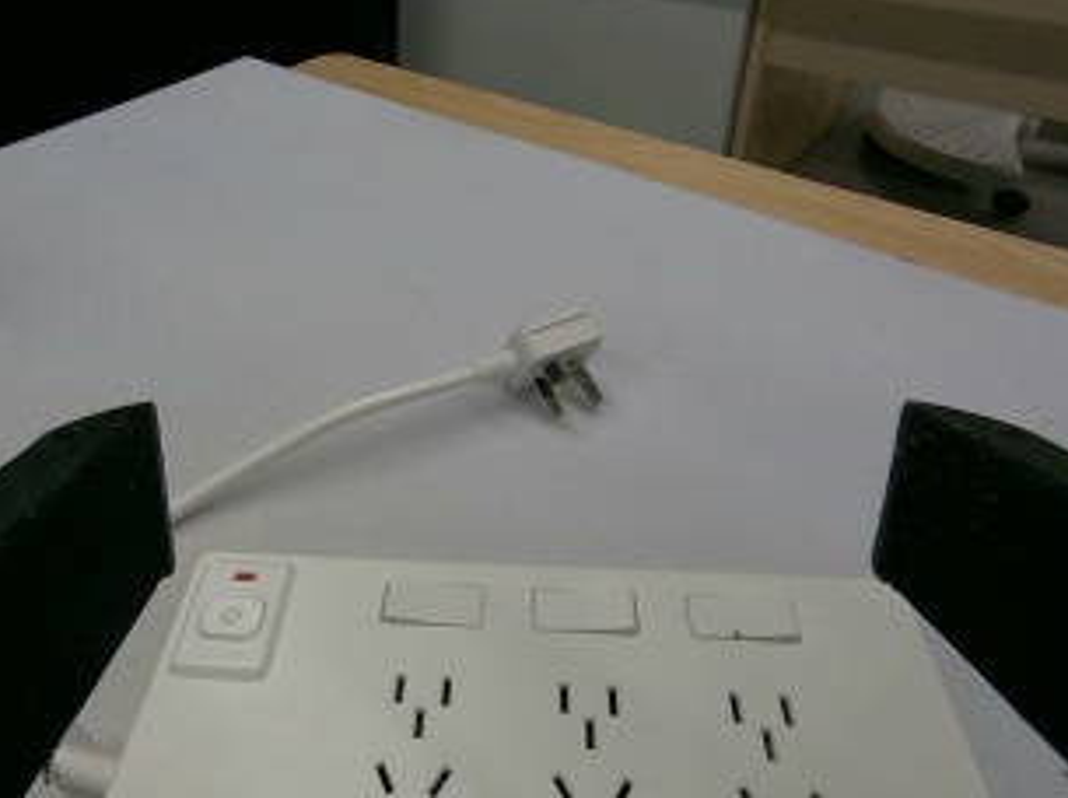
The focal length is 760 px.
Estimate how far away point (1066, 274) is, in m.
0.394
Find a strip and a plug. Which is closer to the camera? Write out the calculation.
Strip: pixel (551, 684), depth ≈ 20.2 cm
Plug: pixel (562, 358), depth ≈ 30.8 cm
Comparison: 20.2 < 30.8
Closer: strip
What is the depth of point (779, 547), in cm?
25.9
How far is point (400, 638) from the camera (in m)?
0.214
